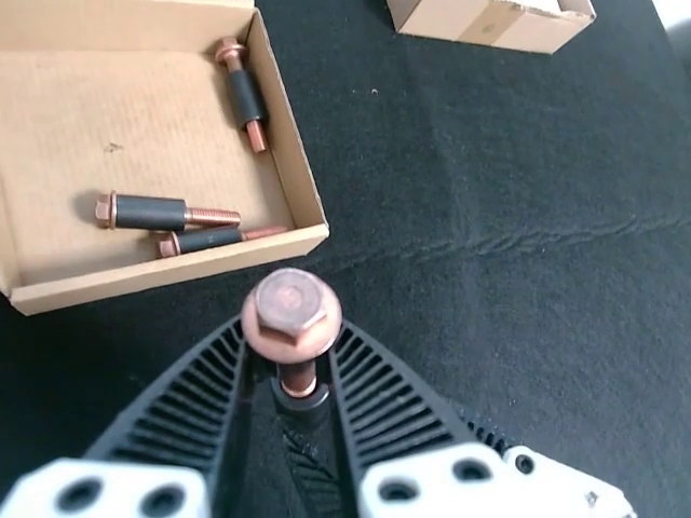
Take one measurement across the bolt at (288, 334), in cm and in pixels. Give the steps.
True size ≈ 2.1 cm
Opposite edges: (261, 355), (337, 298)
Apparent size = √((337 − 261)² + (355 − 298)²) = 95 px
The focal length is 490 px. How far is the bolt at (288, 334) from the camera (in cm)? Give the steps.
Depth = focal length × true size ÷ apparent size = 490 × 2.1 ÷ 95 = 10.8 cm
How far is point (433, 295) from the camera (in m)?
0.32
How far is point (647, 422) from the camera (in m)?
0.34
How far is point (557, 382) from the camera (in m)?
0.33
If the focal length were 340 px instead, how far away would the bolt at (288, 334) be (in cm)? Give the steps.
Depth = focal length × true size ÷ apparent size = 340 × 2.1 ÷ 95 = 7.5 cm
